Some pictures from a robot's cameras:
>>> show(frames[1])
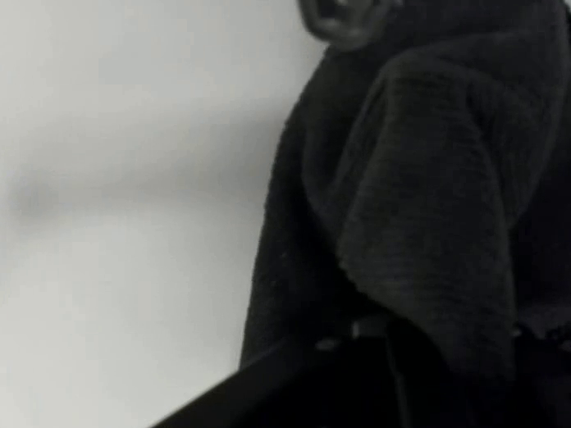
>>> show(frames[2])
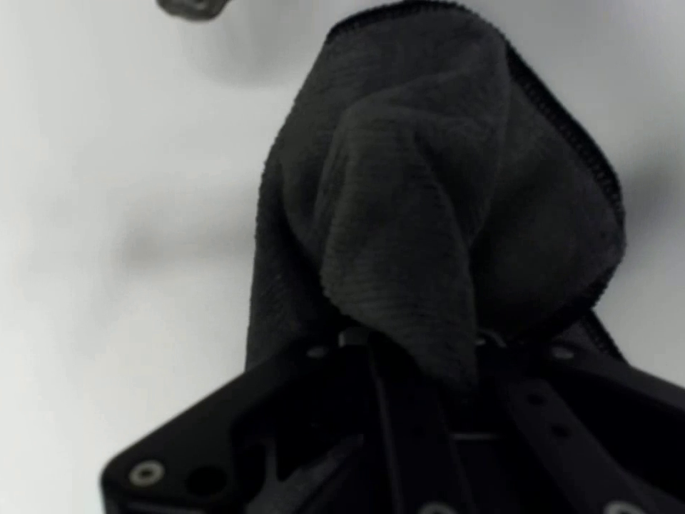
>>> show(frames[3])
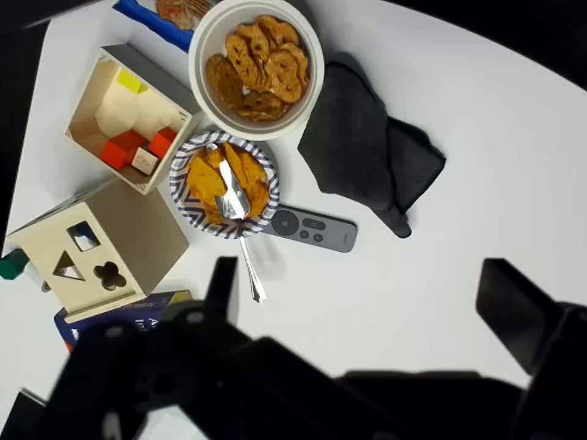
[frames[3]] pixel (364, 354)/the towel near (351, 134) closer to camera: the towel near (351, 134)
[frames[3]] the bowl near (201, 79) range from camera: 51.3 cm
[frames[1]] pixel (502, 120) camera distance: 12.0 cm
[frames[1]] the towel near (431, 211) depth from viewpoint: 11.4 cm
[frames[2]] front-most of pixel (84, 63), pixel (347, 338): pixel (347, 338)
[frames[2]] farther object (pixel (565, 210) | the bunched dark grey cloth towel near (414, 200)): pixel (565, 210)
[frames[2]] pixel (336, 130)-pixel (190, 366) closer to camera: pixel (336, 130)
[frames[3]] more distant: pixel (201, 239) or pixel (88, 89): pixel (201, 239)
